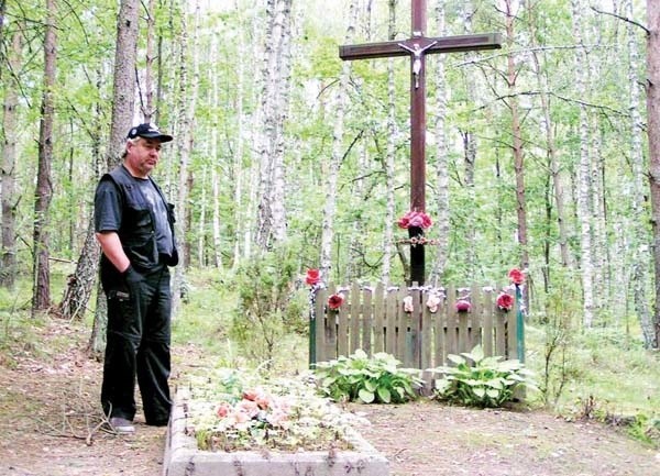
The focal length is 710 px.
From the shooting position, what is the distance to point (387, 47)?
25.3ft

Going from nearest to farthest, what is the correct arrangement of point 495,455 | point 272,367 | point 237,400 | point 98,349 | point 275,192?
point 237,400
point 495,455
point 272,367
point 98,349
point 275,192

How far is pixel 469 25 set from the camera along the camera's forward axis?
51.6 ft

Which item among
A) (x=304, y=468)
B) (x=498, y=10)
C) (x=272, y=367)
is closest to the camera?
(x=304, y=468)

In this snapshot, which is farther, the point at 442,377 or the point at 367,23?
the point at 367,23

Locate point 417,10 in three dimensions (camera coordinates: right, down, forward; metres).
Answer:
(0.94, -2.44, 7.60)

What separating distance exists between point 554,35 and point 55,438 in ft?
64.5

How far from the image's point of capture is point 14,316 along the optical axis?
8.85m

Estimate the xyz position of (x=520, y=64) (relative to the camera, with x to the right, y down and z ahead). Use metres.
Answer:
(4.70, -4.28, 17.48)

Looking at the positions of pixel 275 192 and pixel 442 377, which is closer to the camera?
pixel 442 377

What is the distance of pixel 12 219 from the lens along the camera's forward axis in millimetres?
12344

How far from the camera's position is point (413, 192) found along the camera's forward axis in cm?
730

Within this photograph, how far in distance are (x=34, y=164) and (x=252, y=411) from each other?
79.8 ft

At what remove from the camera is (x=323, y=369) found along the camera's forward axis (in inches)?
256

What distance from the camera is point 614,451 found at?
4906 mm

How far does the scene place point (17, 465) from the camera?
3750 millimetres

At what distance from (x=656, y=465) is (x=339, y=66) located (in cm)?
1081

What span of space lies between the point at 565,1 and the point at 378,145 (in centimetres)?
803

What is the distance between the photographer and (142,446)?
165 inches

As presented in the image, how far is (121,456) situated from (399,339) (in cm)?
319

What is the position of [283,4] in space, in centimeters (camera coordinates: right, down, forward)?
(-80, -398, 1213)

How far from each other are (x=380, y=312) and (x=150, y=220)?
8.95ft

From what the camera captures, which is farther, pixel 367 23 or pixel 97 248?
pixel 367 23
